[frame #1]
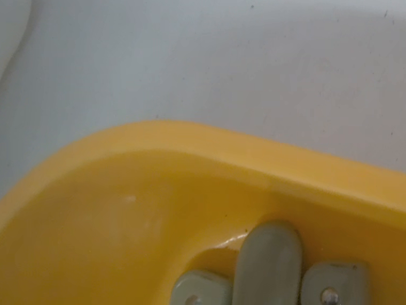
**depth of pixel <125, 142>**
about 8.3 centimetres

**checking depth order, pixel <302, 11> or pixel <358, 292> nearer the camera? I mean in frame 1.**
pixel <358, 292>

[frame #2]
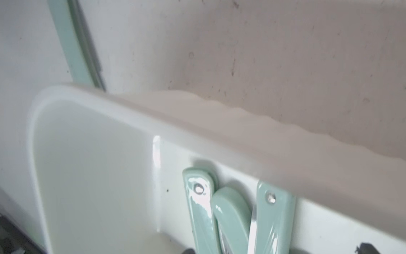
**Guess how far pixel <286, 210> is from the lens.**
about 12.3 centimetres

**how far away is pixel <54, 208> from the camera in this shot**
about 14.8 centimetres

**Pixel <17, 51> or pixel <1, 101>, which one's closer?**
pixel <17, 51>

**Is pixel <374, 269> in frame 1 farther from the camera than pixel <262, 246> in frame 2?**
no

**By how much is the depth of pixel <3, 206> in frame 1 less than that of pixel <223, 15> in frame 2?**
3.6 centimetres

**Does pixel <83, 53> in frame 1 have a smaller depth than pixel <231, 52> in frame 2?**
no

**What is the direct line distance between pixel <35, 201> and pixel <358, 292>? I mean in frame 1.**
about 8.5 centimetres

